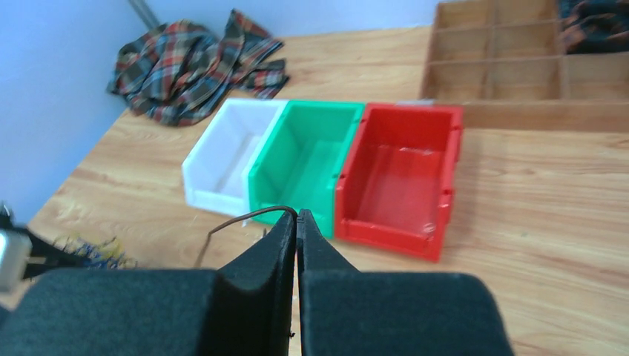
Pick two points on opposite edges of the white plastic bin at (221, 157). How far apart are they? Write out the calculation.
Real size ≈ 18.6 cm
Edges: (207, 210), (246, 98)
Size in the image = sqrt((246 - 207)^2 + (210 - 98)^2) = 119 px
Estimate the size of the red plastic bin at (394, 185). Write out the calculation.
Real size ≈ 18.1 cm
Edges: (385, 248), (408, 105)
Size in the image = sqrt((408 - 385)^2 + (248 - 105)^2) = 145 px
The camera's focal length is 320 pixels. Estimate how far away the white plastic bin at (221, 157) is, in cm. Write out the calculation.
Distance = focal length * real size / size in the image = 320 * 18.6 / 119 = 50.0 cm
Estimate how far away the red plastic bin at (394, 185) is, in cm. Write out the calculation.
Distance = focal length * real size / size in the image = 320 * 18.1 / 145 = 39.9 cm
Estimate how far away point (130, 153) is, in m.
0.663
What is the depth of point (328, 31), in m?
0.710
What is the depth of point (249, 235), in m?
0.457
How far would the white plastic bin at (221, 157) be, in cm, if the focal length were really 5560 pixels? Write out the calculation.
Distance = focal length * real size / size in the image = 5560 * 18.6 / 119 = 869.0 cm
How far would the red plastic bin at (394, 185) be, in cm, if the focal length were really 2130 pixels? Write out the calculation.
Distance = focal length * real size / size in the image = 2130 * 18.1 / 145 = 265.9 cm
